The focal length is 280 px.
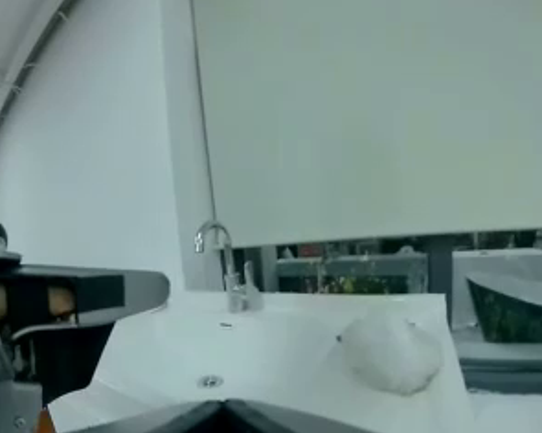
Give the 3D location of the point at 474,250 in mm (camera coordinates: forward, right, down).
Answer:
(1332, 1083, 150)

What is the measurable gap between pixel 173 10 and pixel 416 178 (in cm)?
114.9

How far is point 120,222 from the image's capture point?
106.8cm

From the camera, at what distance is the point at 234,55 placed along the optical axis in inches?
39.71

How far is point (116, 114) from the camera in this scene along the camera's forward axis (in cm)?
108.1

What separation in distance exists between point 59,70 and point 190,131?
1.269 meters

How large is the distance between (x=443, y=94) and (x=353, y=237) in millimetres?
476

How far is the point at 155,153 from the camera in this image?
37.86 inches

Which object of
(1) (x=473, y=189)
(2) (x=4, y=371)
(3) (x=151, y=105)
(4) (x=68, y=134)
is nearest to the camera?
(2) (x=4, y=371)

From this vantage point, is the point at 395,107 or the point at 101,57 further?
the point at 101,57

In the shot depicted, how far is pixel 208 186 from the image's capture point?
3.529ft

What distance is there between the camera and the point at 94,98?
117.4 centimetres

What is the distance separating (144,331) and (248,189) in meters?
0.585

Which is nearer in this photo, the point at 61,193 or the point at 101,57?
the point at 101,57

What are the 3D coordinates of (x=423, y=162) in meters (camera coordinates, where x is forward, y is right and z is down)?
(0.734, 0.417, -0.153)

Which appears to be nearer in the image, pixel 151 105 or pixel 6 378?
pixel 6 378

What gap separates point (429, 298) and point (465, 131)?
0.453 metres

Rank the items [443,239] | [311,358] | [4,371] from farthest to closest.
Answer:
[443,239] > [311,358] > [4,371]

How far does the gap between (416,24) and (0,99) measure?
327.5cm

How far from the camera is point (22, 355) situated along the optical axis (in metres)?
0.102

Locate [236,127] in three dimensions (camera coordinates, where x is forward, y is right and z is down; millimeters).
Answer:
(1008, -123, -330)

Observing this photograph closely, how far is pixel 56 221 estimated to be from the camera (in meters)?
1.405

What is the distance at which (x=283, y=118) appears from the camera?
92.1 cm
